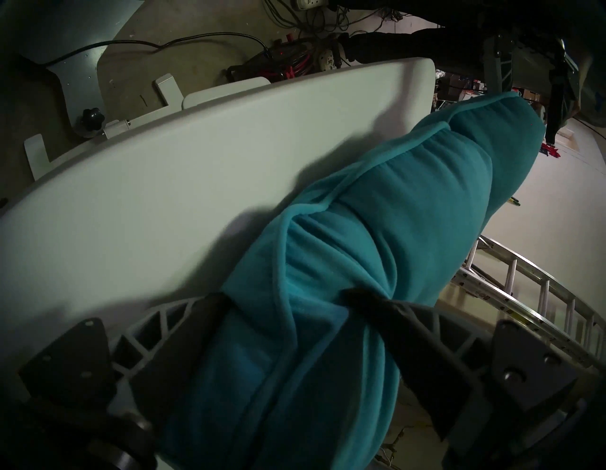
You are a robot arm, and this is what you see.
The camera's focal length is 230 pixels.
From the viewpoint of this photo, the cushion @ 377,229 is 0.14 m away.
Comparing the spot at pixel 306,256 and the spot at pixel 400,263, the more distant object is the spot at pixel 400,263.
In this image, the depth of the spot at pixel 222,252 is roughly 0.13 m.
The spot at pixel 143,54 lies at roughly 0.57 m from the camera.
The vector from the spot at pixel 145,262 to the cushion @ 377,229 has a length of 0.12 m.
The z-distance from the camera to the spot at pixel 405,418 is 1.58 m.
